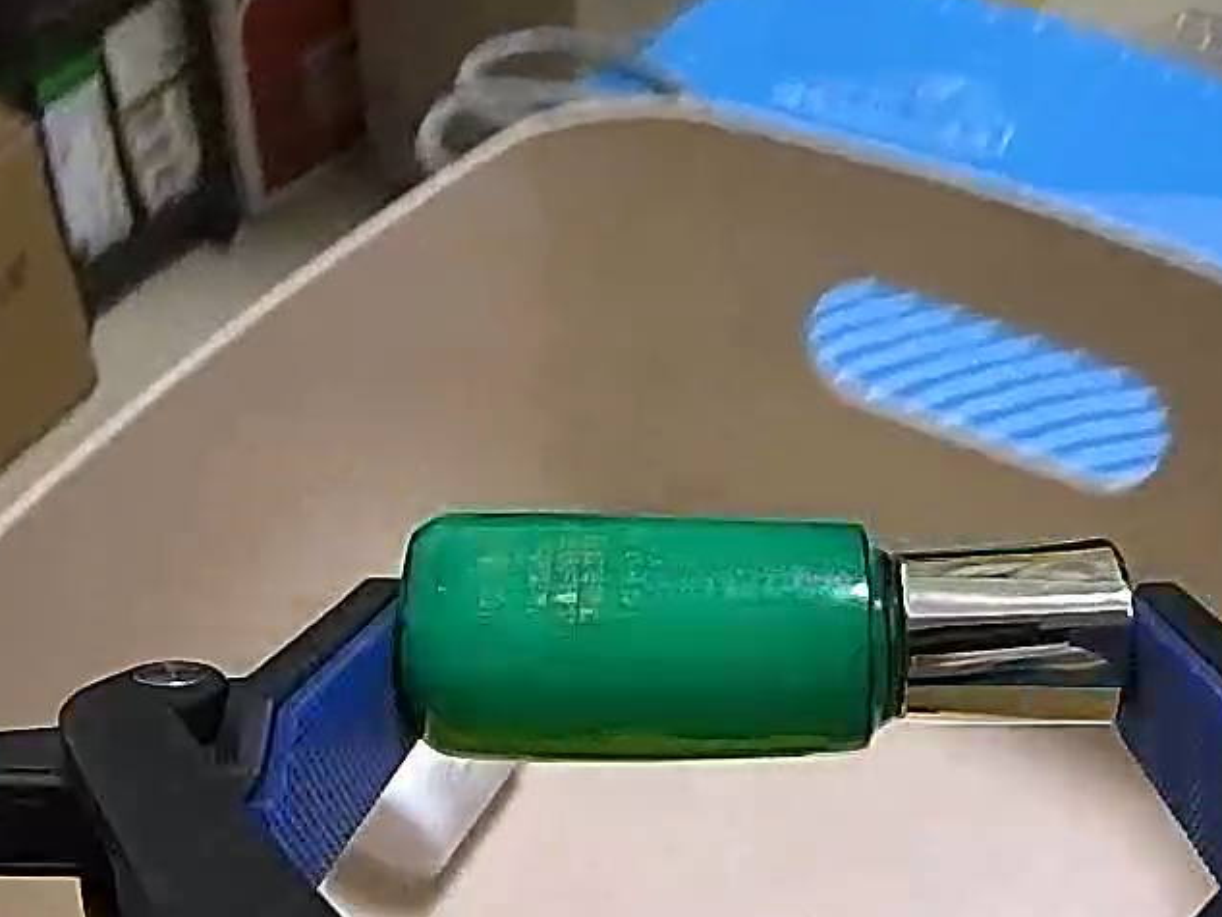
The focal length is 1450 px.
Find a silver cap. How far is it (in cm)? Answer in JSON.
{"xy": [995, 620], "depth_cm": 12.6}
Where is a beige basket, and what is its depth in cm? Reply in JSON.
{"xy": [587, 307], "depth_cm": 32.0}
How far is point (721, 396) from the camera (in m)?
0.330
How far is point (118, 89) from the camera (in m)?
1.047
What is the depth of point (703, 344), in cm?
32.5
